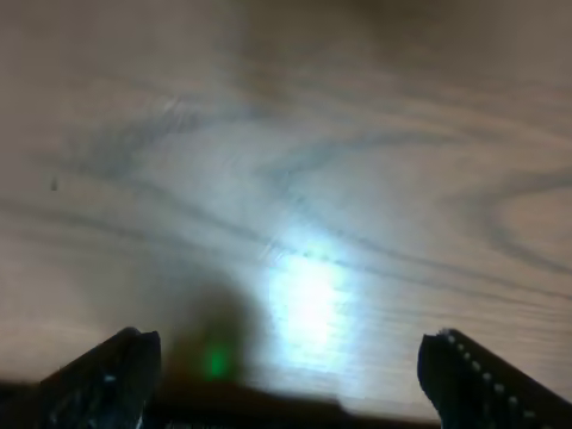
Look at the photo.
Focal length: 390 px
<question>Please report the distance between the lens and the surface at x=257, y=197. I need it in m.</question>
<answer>0.209 meters</answer>
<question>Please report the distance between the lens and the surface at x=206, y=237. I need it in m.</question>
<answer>0.220 meters</answer>
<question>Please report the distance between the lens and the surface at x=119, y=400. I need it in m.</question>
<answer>0.082 meters</answer>
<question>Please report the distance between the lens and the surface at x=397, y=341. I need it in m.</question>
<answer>0.245 meters</answer>
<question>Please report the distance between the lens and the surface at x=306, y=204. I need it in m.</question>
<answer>0.209 meters</answer>
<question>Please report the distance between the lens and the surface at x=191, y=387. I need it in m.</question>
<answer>0.269 meters</answer>
